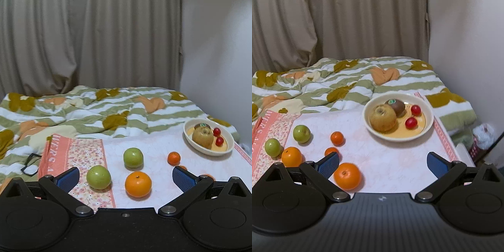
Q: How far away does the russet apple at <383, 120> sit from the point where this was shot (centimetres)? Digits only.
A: 35.6
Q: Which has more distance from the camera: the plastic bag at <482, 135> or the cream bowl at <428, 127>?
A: plastic bag
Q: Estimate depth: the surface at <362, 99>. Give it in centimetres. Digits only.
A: 77.4
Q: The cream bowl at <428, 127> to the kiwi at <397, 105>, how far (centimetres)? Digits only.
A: 10.9
